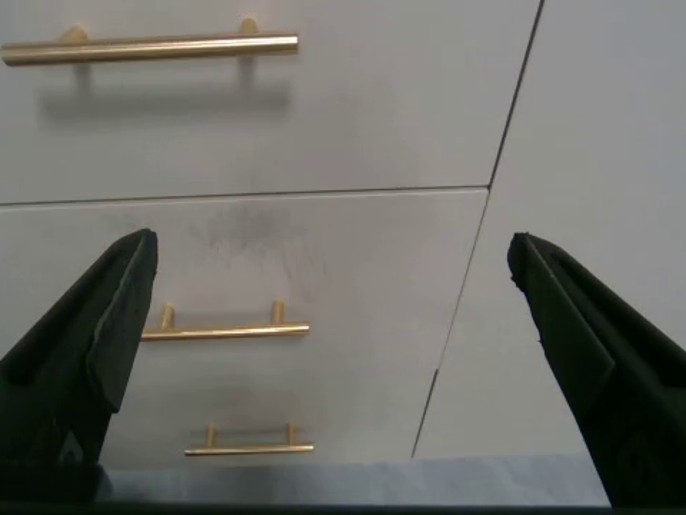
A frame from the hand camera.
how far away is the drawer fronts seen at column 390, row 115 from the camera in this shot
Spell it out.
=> thirty-one centimetres
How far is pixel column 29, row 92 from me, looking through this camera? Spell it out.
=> twenty-six centimetres
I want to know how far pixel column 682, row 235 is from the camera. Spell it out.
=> forty-three centimetres
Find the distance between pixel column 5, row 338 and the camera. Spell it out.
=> forty-two centimetres
